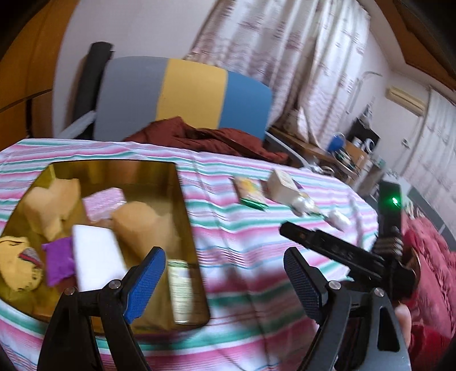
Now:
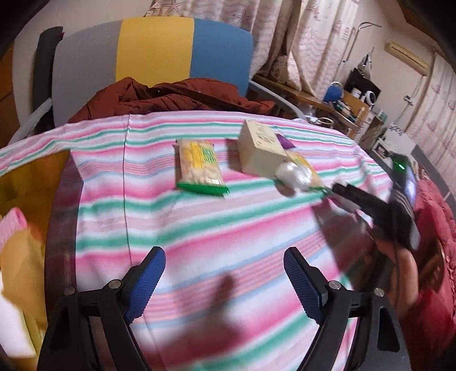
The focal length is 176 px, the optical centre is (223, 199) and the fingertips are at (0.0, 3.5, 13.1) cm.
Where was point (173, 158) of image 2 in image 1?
[231, 186]
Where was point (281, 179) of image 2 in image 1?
[294, 206]
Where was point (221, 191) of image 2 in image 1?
[264, 207]
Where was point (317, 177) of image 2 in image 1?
[317, 208]
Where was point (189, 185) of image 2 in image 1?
[247, 201]
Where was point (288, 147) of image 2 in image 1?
[299, 187]
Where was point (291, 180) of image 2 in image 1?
[301, 206]
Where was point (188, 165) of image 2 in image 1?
[246, 191]
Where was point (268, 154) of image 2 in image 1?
[289, 190]
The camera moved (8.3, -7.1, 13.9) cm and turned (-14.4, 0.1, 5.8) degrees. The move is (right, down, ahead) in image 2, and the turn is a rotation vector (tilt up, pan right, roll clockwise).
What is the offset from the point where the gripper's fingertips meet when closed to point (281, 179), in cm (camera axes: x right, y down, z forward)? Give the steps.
Same point in image 1: (294, 206)
Lens distortion: small
Corrected for the turn = (294, 206) rotated by (14.4, -0.1, -5.8) degrees = (294, 154)
Disparity in y = 154 − 179 = -25 px
Pixels from centre = 154 − 199 = -45 px
Depth = (focal length × move down − pixels from centre × move ahead) / disparity = (176 × (-7.1) − (-45) × 13.9) / (-25) = (-1249.6 − (-625.5)) / (-25) = -624.1 / (-25) = 25.0 cm
Right of the camera ≈ 8.5 cm
Down from the camera ≈ -3.0 cm
Offset = (right, down, depth) − fingertips = (8.5, -3.0, 25.0) − (0.0, 3.5, 13.1) = (8.5, -6.5, 11.9) cm
Between the fingers? no
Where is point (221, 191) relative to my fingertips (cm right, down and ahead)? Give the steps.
Same point in image 1: (264, 207)
Lens distortion: small
Corrected for the turn = (264, 207) rotated by (14.4, -0.1, -5.8) degrees = (263, 158)
Disparity in x = 263 − 221 = 42 px
Pixels from centre = 263 − 223 = 40 px
Depth = (focal length × move right − pixels from centre × move ahead) / disparity = (176 × 8.3 − 40 × 13.9) / 42 = (1460.8 − 556) / 42 = 904.8 / 42 = 21.5 cm
Right of the camera = (x − centre x) × depth / focal length = (221 − 223) × 21.5 / 176 = -0.2 cm
Down from the camera = (y − centre y) × depth / focal length = (191 − 199) × 21.5 / 176 = -1.0 cm
Offset = (right, down, depth) − fingertips = (-0.2, -1.0, 21.5) − (0.0, 3.5, 13.1) = (-0.2, -4.5, 8.4) cm
Between the fingers? no
